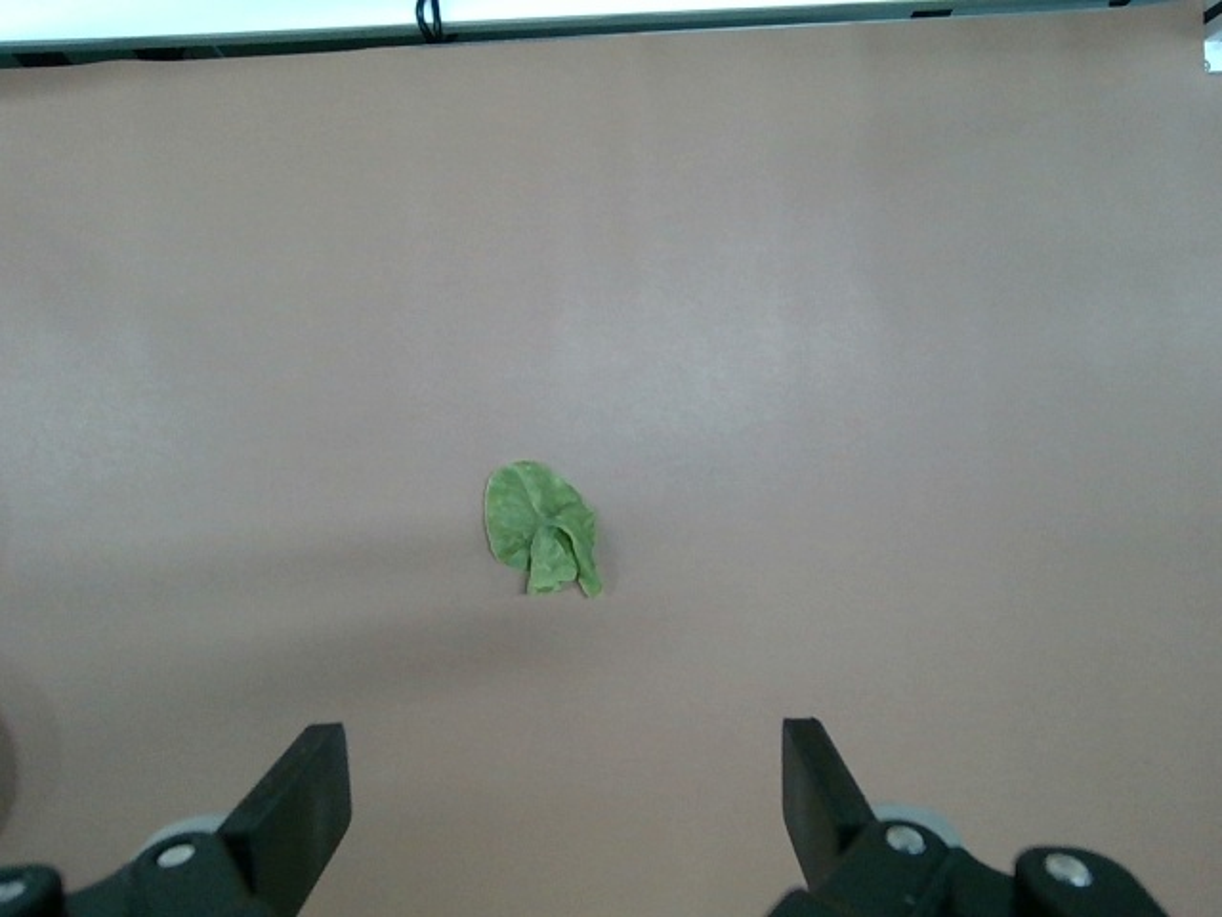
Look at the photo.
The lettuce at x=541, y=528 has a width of 9 centimetres.
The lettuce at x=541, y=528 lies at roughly 62 centimetres from the camera.
